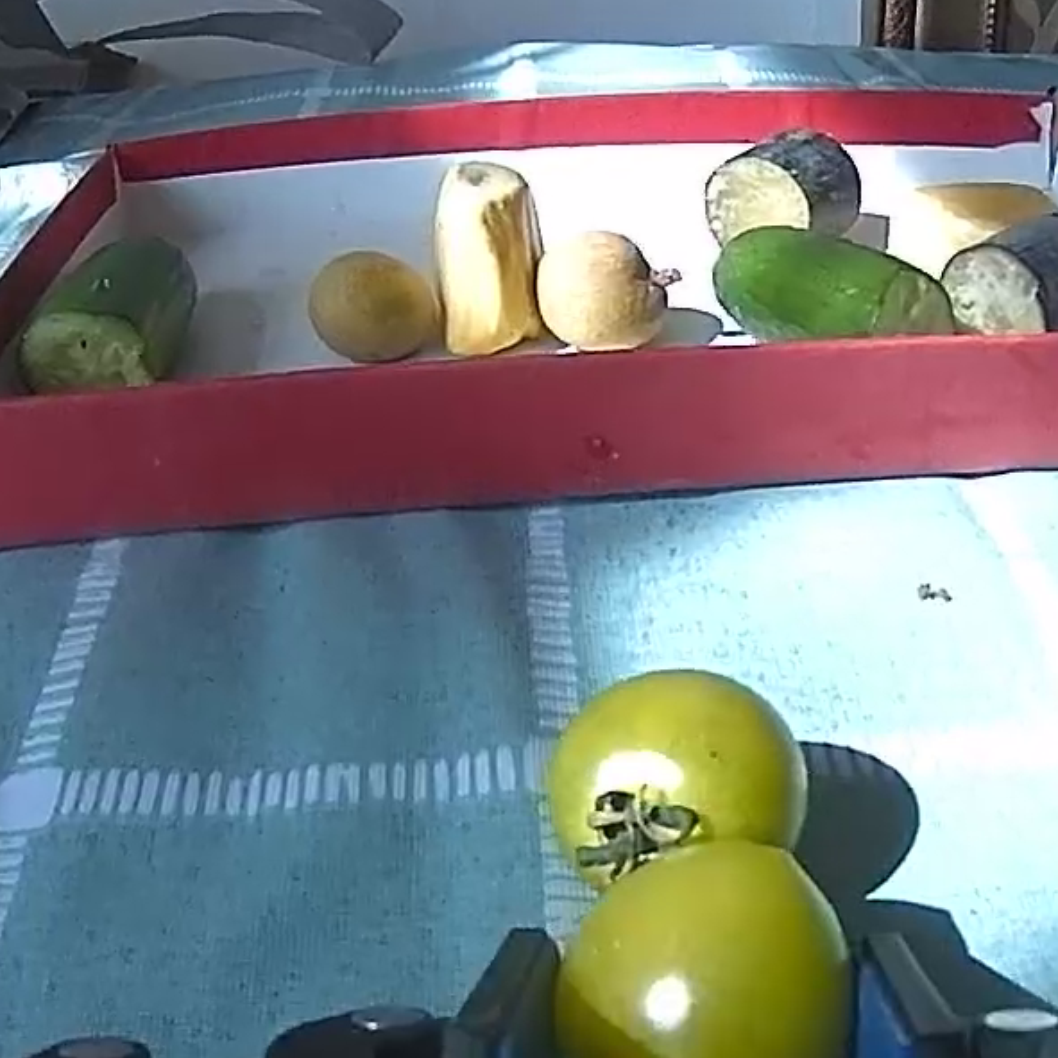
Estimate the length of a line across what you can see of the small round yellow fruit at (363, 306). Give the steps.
Physical size ≈ 3.1 cm
Endpoints: (308, 306), (439, 306)
Size in the image = 439 - 308 = 131 px
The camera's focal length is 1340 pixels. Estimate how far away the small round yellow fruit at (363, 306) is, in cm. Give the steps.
Distance = focal length × physical size / size in the image = 1340 × 3.1 / 131 = 31.7 cm
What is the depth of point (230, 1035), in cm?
16.3
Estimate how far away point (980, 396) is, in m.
0.26
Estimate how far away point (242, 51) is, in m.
0.57
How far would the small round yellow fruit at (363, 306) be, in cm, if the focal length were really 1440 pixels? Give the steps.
Distance = focal length × physical size / size in the image = 1440 × 3.1 / 131 = 34.1 cm
